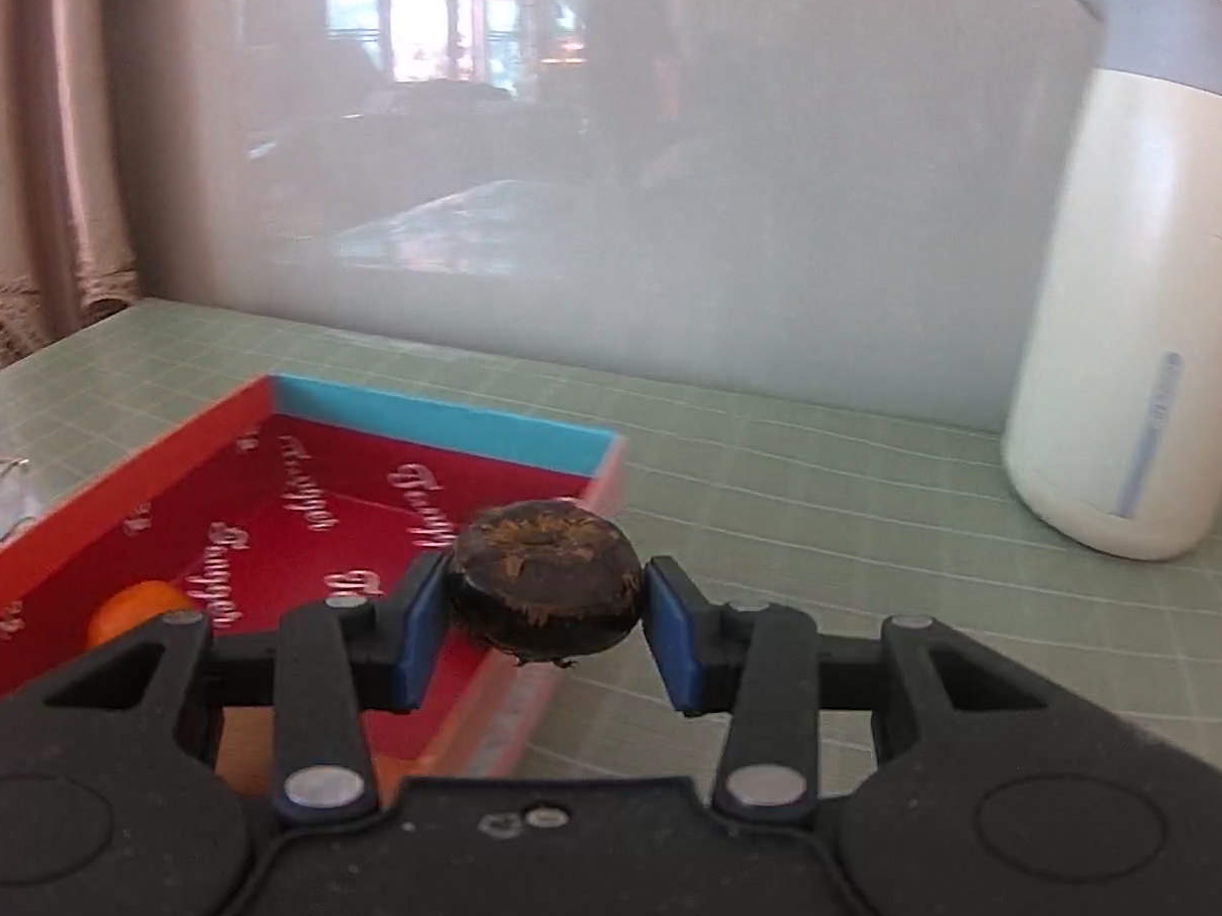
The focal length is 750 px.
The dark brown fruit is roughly 3.4 centimeters across.
